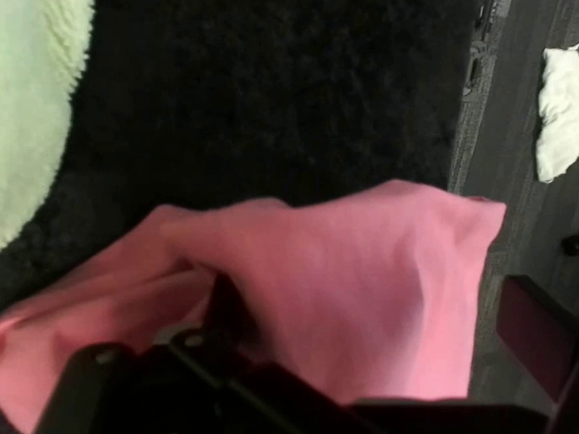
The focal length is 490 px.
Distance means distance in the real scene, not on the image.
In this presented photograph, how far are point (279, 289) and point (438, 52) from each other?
4.76 inches

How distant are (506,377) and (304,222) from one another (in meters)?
1.99

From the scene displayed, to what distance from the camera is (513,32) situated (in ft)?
4.46

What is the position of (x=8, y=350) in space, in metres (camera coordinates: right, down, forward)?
(-0.084, 0.040, 0.144)

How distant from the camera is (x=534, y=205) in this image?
1627 mm

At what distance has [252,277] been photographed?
147 mm

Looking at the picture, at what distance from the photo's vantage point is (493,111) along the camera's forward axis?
1425 millimetres

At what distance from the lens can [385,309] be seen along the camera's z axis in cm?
16.3

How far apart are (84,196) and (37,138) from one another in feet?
0.15

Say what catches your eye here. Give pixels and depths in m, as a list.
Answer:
- floor (509, 134): 1.481 m

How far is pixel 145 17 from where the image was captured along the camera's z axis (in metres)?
0.15

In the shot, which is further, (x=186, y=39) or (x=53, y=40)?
(x=186, y=39)

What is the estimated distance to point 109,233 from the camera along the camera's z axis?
0.568 feet

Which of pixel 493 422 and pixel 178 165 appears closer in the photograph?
pixel 493 422

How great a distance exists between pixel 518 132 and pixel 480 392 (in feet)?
3.22

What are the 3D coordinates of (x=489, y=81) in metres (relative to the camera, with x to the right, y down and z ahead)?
(0.558, -0.381, 1.381)

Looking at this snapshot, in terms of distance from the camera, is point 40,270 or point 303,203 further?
point 303,203

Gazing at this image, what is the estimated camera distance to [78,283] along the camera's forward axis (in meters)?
0.16
